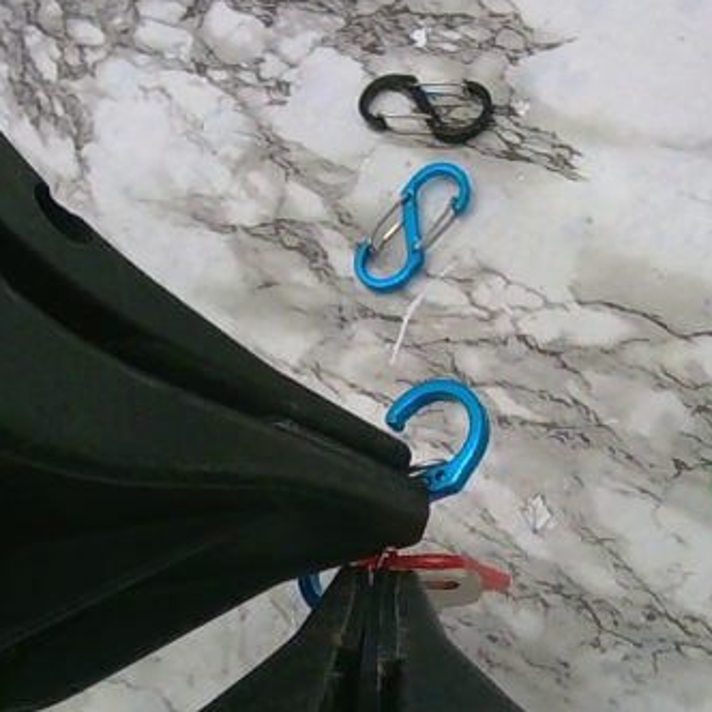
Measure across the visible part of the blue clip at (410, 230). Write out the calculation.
True size ≈ 5.2 cm
Endpoints: (366, 287), (459, 169)
Size in the image = √((459 − 366)² + (287 − 169)²) = 150 px
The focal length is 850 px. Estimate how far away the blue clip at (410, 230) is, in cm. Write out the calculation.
Depth = focal length × true size ÷ size in the image = 850 × 5.2 ÷ 150 = 29.5 cm
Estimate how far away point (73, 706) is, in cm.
27.6
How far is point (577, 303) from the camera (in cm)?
26.9
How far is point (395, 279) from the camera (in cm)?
28.4
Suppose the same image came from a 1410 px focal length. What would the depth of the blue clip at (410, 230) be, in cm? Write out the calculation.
Depth = focal length × true size ÷ size in the image = 1410 × 5.2 ÷ 150 = 48.9 cm
